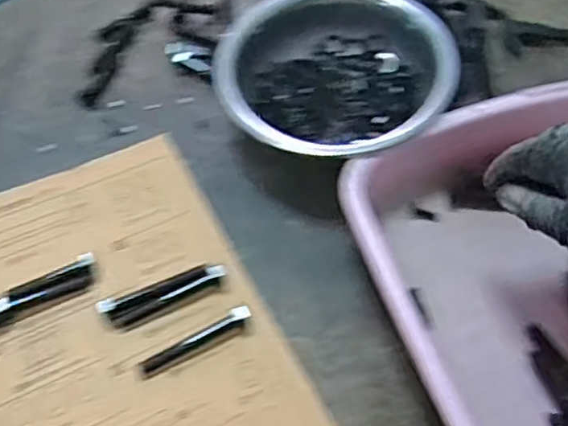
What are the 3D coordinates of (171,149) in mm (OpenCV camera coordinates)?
(-89, -51, 505)

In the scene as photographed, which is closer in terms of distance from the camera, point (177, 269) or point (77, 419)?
point (77, 419)

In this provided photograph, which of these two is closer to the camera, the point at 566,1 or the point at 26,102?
the point at 26,102

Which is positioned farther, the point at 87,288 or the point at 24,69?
the point at 24,69

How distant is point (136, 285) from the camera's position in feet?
1.443

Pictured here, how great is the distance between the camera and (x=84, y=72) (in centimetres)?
55.0

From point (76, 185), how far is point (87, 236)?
5.0cm

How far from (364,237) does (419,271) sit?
2.73 inches

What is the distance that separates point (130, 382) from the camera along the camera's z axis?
0.410 m

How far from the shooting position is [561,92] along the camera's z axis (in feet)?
1.488

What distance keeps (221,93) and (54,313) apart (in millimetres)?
196

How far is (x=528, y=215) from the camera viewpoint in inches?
14.05

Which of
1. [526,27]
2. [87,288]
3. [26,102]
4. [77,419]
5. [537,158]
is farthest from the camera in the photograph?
[526,27]

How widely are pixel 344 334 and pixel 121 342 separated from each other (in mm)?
149

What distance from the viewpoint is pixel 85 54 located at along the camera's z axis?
56.2 cm

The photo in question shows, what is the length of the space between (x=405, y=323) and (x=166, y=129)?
9.96 inches

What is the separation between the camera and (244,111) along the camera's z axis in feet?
1.534

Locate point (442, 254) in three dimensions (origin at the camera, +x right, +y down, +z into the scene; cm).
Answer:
(11.5, 3.0, 46.5)

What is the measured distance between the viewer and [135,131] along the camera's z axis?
0.521 meters

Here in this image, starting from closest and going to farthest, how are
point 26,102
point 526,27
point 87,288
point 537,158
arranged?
1. point 537,158
2. point 87,288
3. point 26,102
4. point 526,27

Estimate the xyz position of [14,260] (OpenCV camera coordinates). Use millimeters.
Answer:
(-188, 33, 448)

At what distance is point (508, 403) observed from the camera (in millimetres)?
412

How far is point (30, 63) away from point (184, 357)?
304 millimetres
